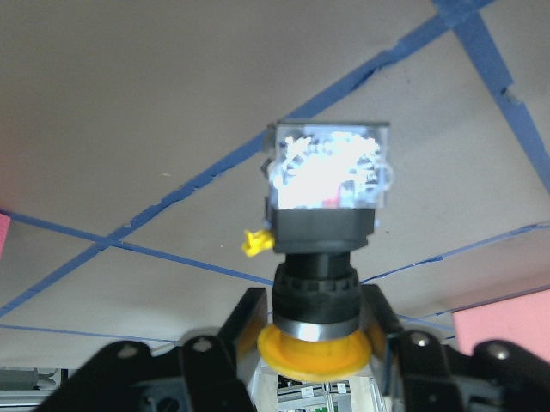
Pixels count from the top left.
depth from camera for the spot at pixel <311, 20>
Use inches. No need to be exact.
Approximately 5 inches
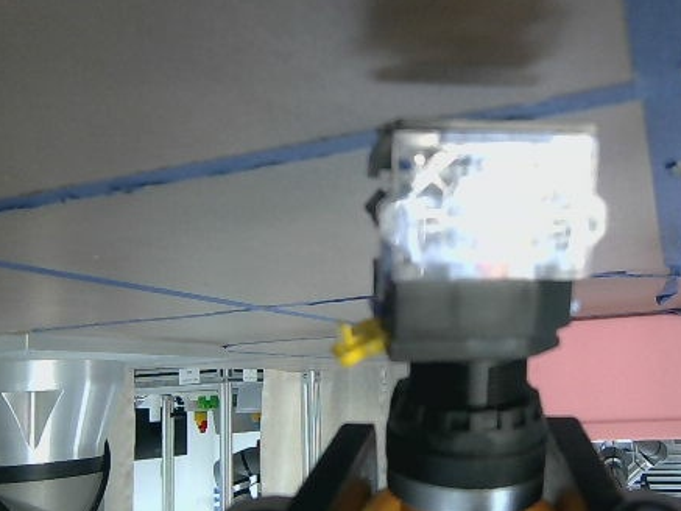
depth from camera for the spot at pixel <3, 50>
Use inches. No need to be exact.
Approximately 5 inches
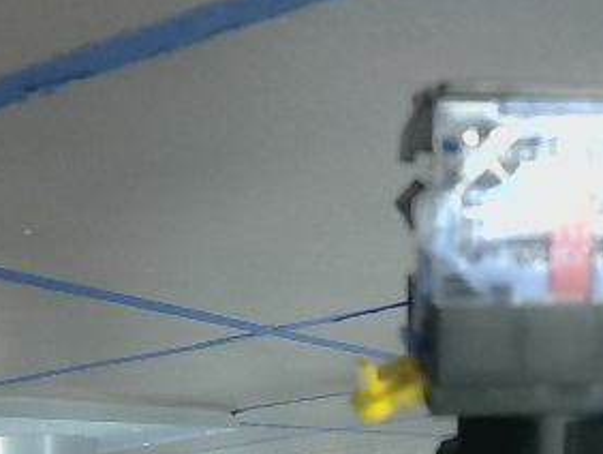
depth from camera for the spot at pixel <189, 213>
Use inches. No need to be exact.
Approximately 11 inches
